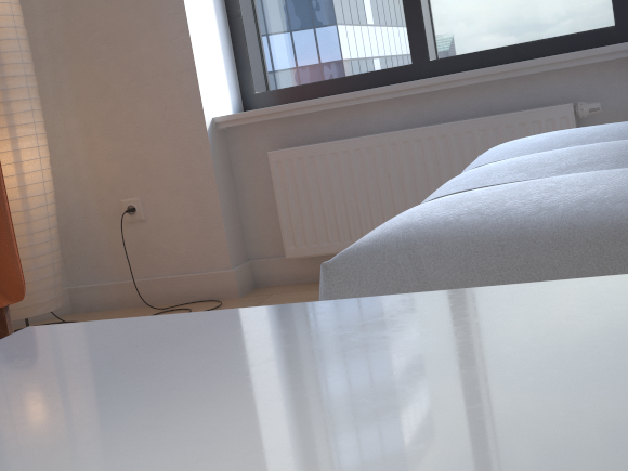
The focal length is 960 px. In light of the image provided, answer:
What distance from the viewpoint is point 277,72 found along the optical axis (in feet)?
11.5

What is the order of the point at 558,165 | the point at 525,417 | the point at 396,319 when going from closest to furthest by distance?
the point at 525,417 < the point at 396,319 < the point at 558,165

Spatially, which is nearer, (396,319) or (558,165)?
(396,319)

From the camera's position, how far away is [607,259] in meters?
1.02

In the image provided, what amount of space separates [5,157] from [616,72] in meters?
1.79

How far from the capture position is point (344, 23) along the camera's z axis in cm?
338

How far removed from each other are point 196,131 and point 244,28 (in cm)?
48

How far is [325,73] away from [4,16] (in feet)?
3.84

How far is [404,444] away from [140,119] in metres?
2.89

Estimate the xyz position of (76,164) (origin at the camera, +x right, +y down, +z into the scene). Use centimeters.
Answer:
(-83, -25, 329)

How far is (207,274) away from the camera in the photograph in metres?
3.19

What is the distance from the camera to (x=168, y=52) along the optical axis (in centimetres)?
310

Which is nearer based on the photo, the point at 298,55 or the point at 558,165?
the point at 558,165

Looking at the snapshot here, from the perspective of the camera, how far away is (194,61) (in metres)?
3.08

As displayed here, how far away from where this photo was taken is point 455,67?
3175 mm

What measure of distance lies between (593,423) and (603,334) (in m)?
0.13

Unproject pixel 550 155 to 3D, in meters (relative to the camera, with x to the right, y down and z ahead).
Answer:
(0.37, -0.13, 1.57)

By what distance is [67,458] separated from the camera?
0.44 m

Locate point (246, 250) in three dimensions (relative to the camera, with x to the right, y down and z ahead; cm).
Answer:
(-23, 5, 331)

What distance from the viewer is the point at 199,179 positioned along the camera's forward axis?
3.15 m

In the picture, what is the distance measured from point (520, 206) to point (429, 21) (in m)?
2.24

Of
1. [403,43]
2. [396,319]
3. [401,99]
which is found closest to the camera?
[396,319]

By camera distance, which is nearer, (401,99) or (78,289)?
(401,99)
